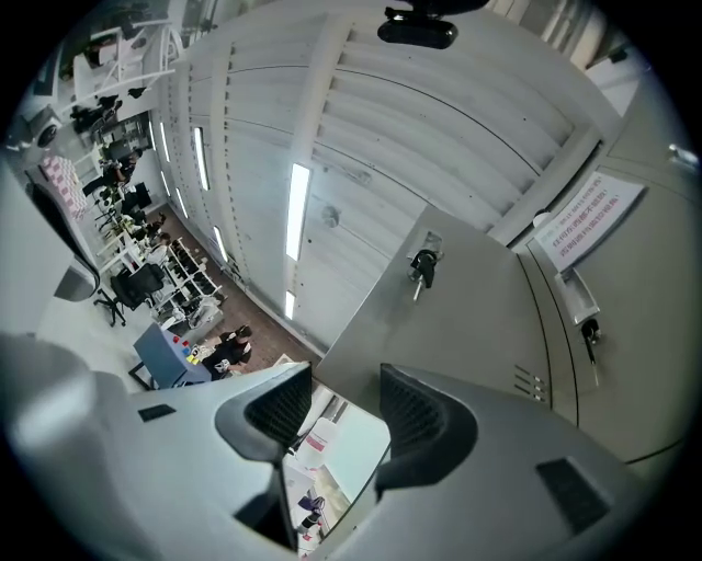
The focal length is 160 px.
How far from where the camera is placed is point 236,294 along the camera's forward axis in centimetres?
455.3

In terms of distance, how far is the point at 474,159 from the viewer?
2.815 feet

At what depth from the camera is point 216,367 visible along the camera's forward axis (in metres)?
1.76

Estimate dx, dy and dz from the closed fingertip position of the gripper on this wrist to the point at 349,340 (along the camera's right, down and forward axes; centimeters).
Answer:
(0.8, -1.4, 0.3)

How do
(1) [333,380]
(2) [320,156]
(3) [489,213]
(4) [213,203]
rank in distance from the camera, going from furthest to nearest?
(4) [213,203] > (2) [320,156] > (3) [489,213] > (1) [333,380]

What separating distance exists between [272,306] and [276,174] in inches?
146.21

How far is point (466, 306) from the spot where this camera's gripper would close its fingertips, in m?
0.12

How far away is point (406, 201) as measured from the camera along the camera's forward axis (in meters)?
1.34

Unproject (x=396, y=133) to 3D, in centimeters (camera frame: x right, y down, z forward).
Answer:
(38.0, -118.1, 101.0)

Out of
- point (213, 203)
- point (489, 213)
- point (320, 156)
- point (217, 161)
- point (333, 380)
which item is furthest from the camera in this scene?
point (213, 203)

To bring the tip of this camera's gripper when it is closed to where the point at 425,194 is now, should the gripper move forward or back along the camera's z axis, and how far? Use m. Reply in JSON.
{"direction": "forward", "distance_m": 1.113}

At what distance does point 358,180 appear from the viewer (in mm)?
1429

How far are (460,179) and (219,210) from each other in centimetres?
457.4

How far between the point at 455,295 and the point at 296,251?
6.716ft

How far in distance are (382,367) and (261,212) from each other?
307.1 cm

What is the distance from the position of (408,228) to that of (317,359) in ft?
13.75

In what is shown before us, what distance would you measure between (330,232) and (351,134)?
1.12 m

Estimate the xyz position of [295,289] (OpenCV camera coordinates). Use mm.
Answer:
(-1147, 144, 3527)

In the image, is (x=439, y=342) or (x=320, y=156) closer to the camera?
(x=439, y=342)

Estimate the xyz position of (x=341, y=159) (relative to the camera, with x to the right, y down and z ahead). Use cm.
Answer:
(-6.1, -118.0, 136.1)

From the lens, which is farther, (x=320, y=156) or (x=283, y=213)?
(x=283, y=213)

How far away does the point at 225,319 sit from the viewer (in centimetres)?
404.7

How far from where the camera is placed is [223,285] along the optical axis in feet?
14.74

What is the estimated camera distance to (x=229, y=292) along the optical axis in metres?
4.49

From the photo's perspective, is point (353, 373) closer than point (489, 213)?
Yes

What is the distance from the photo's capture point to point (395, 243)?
1663 mm

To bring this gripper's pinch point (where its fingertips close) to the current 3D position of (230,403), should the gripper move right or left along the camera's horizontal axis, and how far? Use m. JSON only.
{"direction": "left", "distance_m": 0.035}
